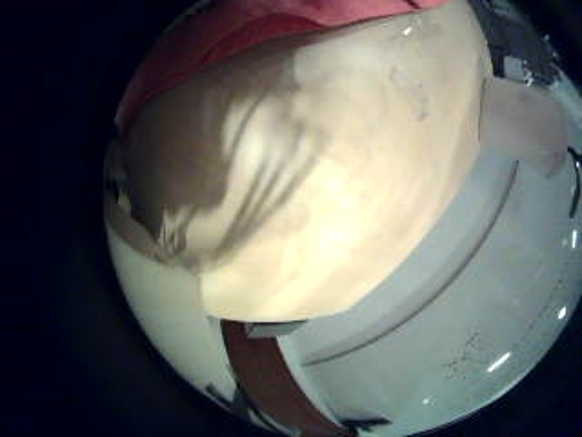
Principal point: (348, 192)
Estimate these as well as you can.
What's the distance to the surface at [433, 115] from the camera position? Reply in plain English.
In camera coordinates, the surface at [433, 115] has a depth of 108 millimetres.

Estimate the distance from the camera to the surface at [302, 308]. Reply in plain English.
The surface at [302, 308] has a depth from the camera of 168 millimetres.

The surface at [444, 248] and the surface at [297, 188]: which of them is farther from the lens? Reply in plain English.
Of the surface at [444, 248] and the surface at [297, 188], the one farther from the camera is the surface at [444, 248].

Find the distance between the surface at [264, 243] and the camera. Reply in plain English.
The distance between the lens and the surface at [264, 243] is 83 millimetres.

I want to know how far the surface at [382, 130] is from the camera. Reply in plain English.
The scene depth at the surface at [382, 130] is 89 millimetres.

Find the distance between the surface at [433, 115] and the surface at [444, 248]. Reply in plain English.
distance from the surface at [433, 115] to the surface at [444, 248] is roughly 700 millimetres

